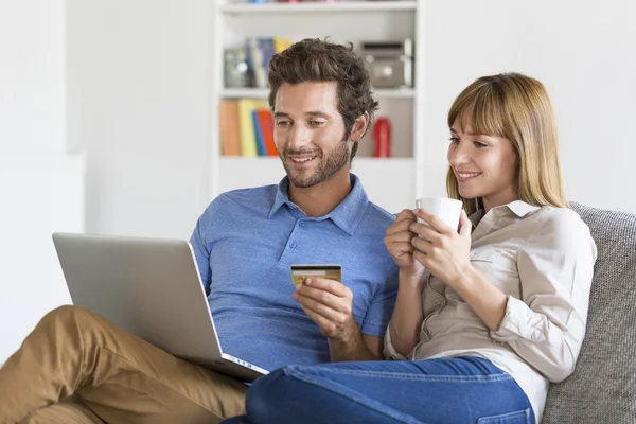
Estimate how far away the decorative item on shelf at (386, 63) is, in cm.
439.1
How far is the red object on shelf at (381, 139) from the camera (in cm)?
447.7
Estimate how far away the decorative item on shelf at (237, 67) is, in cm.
453.9
